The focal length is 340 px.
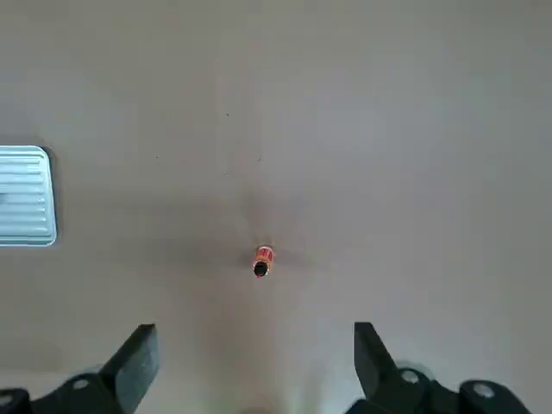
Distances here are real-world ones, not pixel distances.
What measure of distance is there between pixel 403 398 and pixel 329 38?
0.618 meters

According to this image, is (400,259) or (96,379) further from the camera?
(400,259)

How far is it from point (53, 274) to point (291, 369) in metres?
0.535

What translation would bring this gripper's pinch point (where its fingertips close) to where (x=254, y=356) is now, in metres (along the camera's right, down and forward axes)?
(-0.040, 0.256, 0.541)

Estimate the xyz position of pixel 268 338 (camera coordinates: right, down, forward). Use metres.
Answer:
(-0.018, 0.269, 0.688)

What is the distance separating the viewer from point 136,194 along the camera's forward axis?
0.655 meters

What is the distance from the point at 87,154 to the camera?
648 millimetres

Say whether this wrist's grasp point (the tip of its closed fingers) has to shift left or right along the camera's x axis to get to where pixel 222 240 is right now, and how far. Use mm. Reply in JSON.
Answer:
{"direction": "left", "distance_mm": 98}

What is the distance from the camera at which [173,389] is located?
71.8 centimetres

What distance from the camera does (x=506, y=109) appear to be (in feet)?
1.942

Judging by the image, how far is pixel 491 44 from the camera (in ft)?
1.892

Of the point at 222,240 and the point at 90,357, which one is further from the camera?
the point at 90,357

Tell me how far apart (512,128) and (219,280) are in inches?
24.36

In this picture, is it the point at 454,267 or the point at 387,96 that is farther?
the point at 454,267

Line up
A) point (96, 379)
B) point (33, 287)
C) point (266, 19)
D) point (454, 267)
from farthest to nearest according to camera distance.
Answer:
point (33, 287), point (454, 267), point (266, 19), point (96, 379)

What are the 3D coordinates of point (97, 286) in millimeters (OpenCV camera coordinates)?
(-375, 163, 690)

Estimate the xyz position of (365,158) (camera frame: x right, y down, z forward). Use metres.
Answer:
(0.164, -0.093, 0.620)

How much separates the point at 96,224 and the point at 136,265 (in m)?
0.115

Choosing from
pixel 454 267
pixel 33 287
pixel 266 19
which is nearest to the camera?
pixel 266 19

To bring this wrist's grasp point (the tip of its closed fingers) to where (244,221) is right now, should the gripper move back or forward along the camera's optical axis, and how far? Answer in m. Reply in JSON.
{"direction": "forward", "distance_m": 0.497}

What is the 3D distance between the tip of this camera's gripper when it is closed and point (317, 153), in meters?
0.501

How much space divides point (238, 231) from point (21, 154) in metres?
0.451

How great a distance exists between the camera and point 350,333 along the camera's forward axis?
0.675 metres

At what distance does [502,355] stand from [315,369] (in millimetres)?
375

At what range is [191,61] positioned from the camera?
0.611 m

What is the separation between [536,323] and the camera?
2.130ft

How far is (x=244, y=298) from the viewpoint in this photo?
26.66 inches
